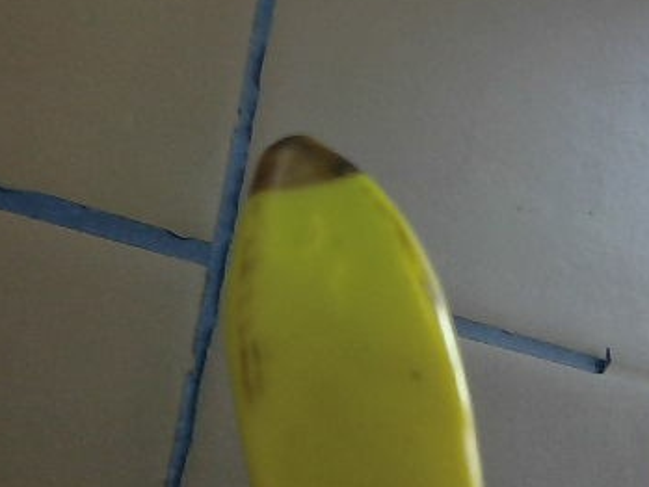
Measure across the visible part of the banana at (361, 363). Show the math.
Real span ≈ 3.1 cm
Endpoints: (233, 384), (456, 348)
Span in the image = √((456 − 233)² + (384 − 348)²) = 226 px
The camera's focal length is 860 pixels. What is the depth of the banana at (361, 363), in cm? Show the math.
Distance = focal length × real span / span in the image = 860 × 3.1 / 226 = 11.8 cm
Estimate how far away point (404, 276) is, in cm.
11.6
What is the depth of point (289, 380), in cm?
11.5
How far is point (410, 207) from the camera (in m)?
0.447
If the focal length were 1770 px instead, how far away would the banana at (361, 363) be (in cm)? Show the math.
Distance = focal length × real span / span in the image = 1770 × 3.1 / 226 = 24.3 cm
